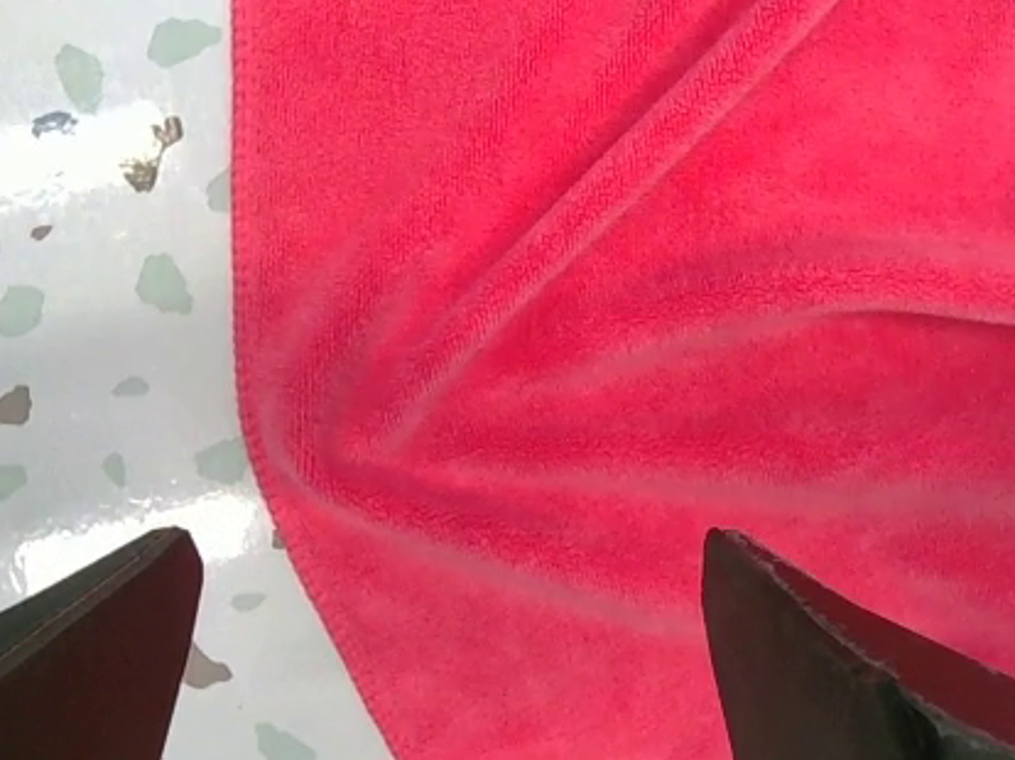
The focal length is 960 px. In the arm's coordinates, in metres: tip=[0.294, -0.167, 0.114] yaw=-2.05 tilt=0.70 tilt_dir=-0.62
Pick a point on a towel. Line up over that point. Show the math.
Towel: at (692, 187)
Going straight down, the gripper lands at: (413, 429)
Error right in the image: about 0.071 m
Error up in the image: about 0.063 m
Image right, in the arm's axes = (cos(yaw), sin(yaw)) = (cos(-2.05), sin(-2.05)) = (-0.461, -0.887)
Image up, in the arm's axes = (-sin(yaw), cos(yaw)) = (0.887, -0.461)
Move = error right * image right + error up * image up = 0.071 * (-0.461, -0.887) + 0.063 * (0.887, -0.461) = (0.023, -0.092) m
Target = tip + move = (0.294, -0.167) + (0.023, -0.092) = (0.317, -0.259) m
Length of the move = sqrt(0.023^2 + (-0.092)^2) = 0.095 m
Lined up already (within 0.02 m)? 0.095 >= 0.02, so no
